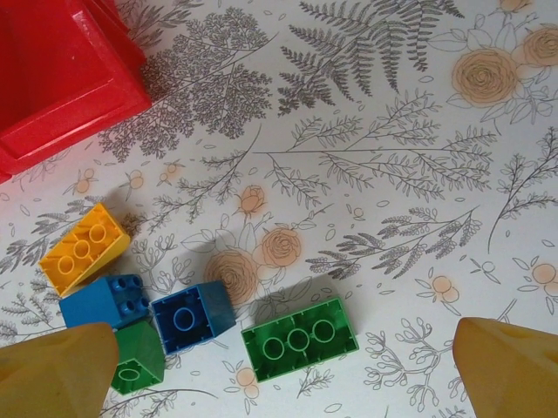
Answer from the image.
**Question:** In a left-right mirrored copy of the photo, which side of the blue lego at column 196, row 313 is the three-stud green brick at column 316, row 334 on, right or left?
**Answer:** left

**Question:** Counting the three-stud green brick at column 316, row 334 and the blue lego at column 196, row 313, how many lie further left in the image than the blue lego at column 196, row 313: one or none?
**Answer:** none

